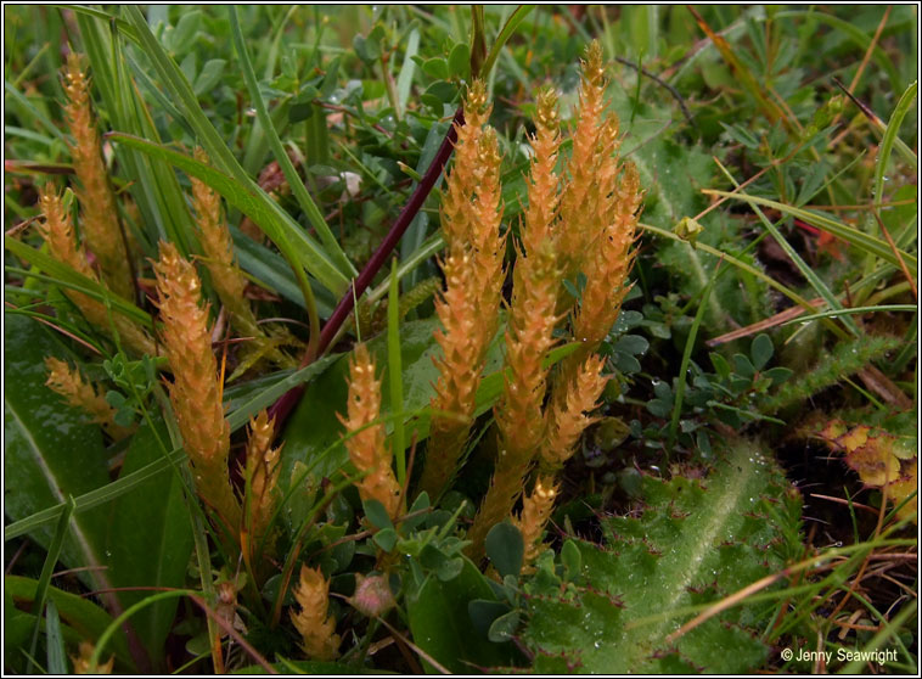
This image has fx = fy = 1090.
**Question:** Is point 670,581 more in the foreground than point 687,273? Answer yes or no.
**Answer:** yes

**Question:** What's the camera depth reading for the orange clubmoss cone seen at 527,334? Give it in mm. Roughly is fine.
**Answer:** approximately 125 millimeters

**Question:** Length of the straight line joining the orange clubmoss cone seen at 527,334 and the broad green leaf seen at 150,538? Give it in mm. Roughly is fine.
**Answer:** approximately 59 millimeters

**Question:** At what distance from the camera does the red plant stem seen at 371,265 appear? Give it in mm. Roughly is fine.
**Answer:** approximately 158 millimeters

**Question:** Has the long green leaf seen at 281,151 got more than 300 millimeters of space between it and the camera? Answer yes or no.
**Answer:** no

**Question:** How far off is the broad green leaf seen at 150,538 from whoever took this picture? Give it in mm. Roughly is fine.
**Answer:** approximately 144 millimeters

